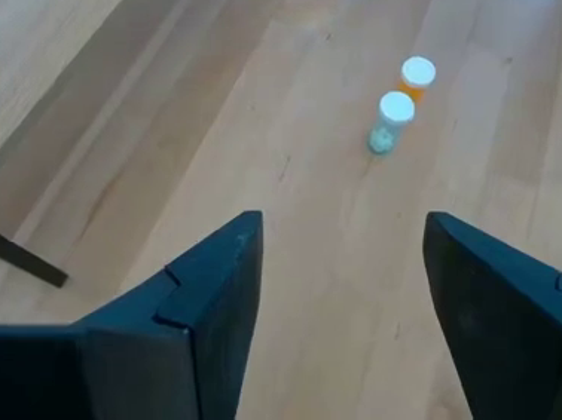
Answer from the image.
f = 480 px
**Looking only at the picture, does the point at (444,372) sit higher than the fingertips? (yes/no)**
No

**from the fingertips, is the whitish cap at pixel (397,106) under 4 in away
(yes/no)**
No

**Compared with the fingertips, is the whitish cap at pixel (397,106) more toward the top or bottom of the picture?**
Top

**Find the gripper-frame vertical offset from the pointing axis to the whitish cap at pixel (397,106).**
1.4 in down

